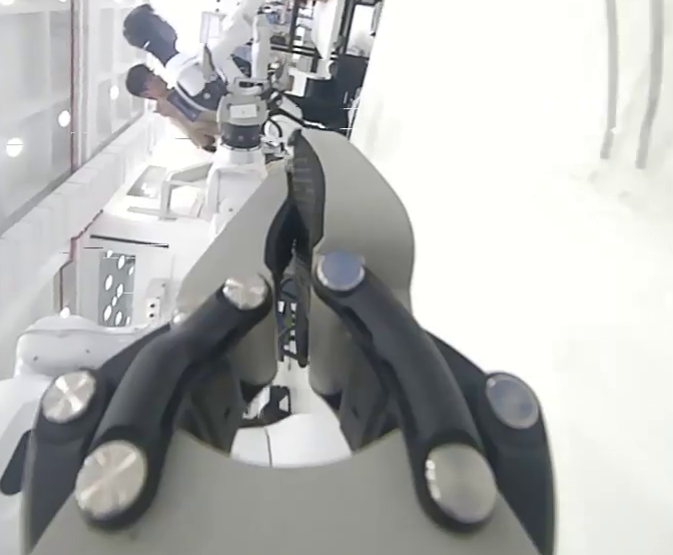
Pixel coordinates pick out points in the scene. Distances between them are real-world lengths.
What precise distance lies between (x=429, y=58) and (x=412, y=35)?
0.09 m

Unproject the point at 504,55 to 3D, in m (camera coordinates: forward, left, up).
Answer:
(0.329, -0.131, 0.172)

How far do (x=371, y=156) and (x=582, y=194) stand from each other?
46.4 centimetres

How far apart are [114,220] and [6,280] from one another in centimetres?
153.1

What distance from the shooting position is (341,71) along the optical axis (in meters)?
2.77

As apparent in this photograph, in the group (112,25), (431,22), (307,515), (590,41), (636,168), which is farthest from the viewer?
(112,25)

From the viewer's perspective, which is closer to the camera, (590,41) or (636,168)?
(636,168)

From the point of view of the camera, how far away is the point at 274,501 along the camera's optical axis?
0.07m

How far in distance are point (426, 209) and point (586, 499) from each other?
274mm

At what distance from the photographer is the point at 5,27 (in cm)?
336.8

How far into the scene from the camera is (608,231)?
0.23 m

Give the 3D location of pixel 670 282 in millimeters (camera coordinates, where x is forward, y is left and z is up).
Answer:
(200, -136, 2)

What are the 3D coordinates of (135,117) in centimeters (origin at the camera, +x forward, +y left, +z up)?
(566.8, 273.5, 219.8)

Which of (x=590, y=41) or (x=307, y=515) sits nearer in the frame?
(x=307, y=515)

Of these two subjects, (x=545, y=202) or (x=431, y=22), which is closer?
(x=545, y=202)

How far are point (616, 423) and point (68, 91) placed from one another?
575.2 centimetres

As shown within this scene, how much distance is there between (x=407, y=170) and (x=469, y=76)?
15.1 centimetres

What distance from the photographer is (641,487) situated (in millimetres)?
216

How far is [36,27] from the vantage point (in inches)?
145.95

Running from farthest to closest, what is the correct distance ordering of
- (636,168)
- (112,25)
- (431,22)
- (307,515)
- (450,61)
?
(112,25) > (431,22) > (450,61) > (636,168) > (307,515)

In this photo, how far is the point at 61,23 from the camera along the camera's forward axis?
4098mm

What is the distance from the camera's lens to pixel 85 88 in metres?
4.60

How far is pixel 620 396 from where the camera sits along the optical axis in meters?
0.23
